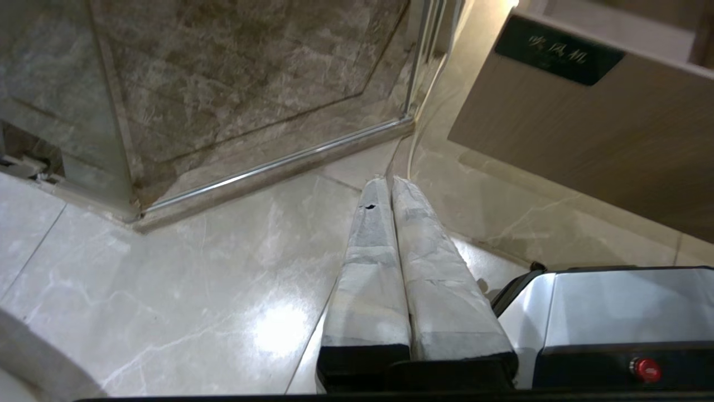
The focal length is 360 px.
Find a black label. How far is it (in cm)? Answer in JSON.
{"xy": [558, 49], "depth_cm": 30.1}
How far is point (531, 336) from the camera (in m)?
0.407
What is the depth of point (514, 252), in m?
0.692
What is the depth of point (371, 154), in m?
0.753
